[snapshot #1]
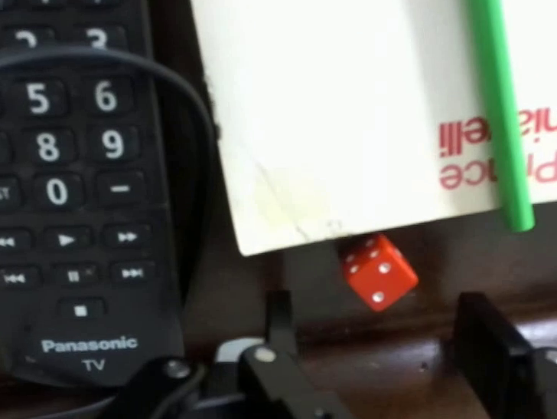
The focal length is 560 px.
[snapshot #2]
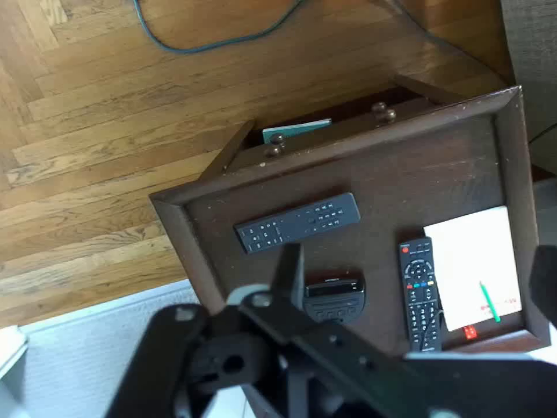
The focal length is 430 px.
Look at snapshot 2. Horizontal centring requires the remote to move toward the left.
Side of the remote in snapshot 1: left.
